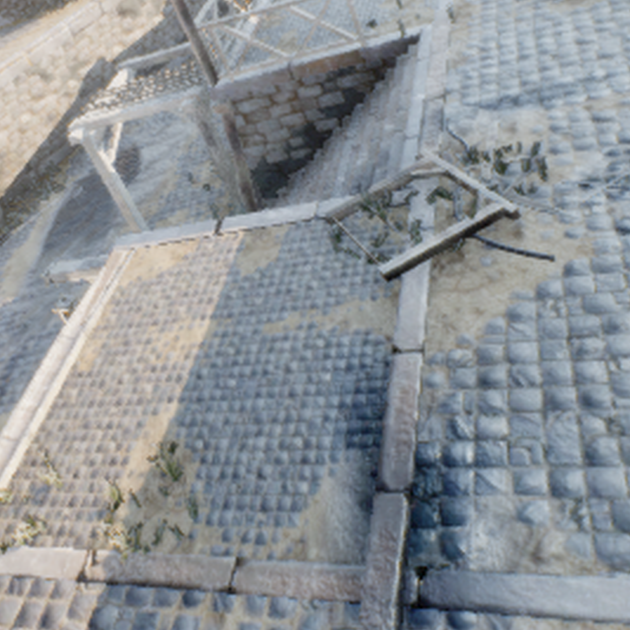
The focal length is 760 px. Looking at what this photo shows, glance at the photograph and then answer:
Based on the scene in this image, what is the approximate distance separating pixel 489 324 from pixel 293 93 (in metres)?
7.76

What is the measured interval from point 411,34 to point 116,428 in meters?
8.20

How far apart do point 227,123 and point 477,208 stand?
289 inches

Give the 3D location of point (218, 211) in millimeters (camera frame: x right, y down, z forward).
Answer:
(-2224, -2392, 16657)

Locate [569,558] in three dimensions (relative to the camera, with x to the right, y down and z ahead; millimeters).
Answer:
(1601, 1513, 5540)

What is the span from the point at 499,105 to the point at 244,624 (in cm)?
693

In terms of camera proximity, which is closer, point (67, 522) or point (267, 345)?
point (67, 522)

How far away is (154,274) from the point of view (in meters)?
9.64

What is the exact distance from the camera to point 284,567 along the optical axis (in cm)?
609

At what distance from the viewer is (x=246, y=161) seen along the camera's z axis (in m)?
14.8

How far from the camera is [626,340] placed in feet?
21.7

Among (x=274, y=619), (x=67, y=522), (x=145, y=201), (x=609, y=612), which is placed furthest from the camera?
(x=145, y=201)

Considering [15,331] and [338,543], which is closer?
[338,543]

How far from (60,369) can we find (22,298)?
908cm

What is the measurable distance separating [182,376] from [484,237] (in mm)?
3457

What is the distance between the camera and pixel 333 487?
6.51 meters

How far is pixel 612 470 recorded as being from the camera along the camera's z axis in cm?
588

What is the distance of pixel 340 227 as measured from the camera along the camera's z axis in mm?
8728

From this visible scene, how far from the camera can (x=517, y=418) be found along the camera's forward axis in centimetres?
641

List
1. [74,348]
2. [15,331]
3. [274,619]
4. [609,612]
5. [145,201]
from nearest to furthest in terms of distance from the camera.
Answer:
1. [609,612]
2. [274,619]
3. [74,348]
4. [15,331]
5. [145,201]

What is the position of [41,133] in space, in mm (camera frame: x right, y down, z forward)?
(-8305, -5507, 21382)

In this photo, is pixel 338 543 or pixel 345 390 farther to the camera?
pixel 345 390

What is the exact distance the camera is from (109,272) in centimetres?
998
